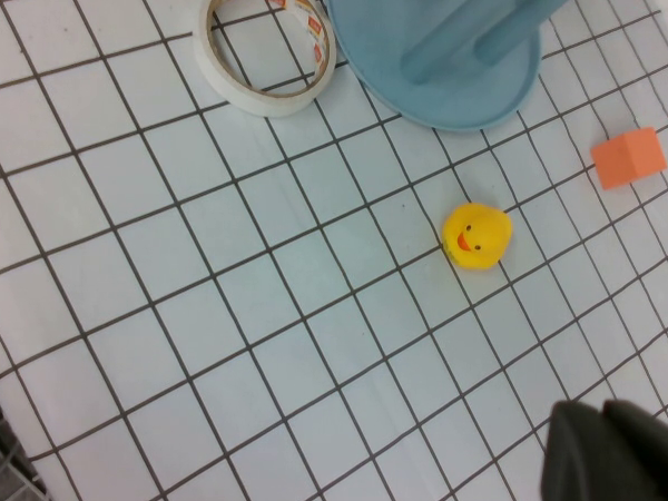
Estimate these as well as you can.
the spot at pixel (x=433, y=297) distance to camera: 467 millimetres
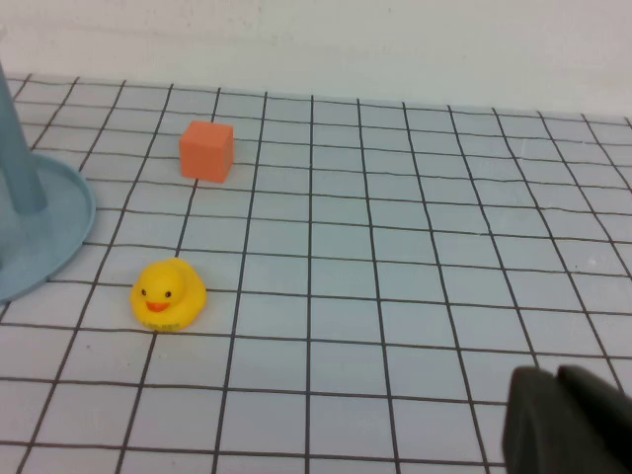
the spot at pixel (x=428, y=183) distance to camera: 539 millimetres
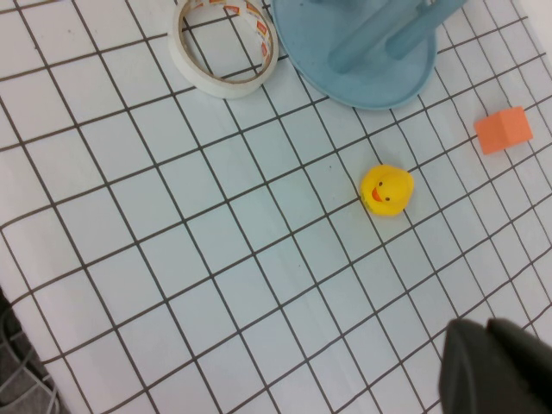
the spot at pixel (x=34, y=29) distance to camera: 387 millimetres
